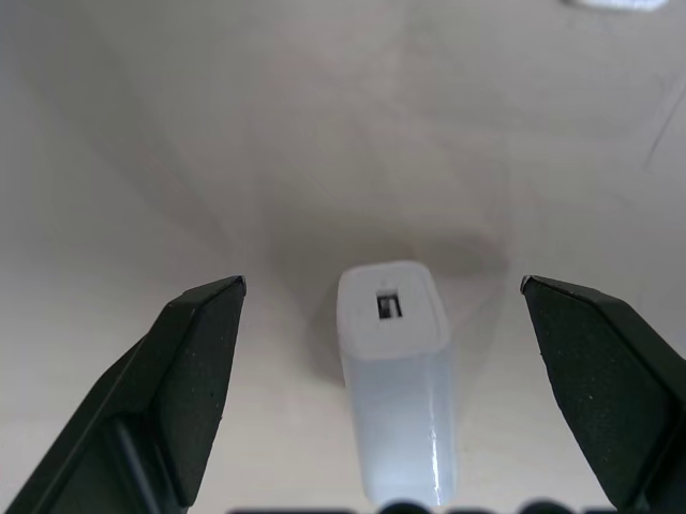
3D distance between the charger at pixel x=394, y=369 and point x=474, y=271:
37 mm.
true distance point x=271, y=194 to point x=487, y=120:
51 mm.
range point x=518, y=100 to point x=643, y=472:
72 mm.
the charger at pixel x=394, y=369 camera depth:
88 mm.
estimated depth of point x=487, y=120:
92 mm.
real distance point x=456, y=27 to point x=243, y=228:
64 mm.
point x=456, y=27 camera distance:
84 mm.
point x=243, y=228/point x=643, y=472 farther from lens:
Point x=243, y=228.
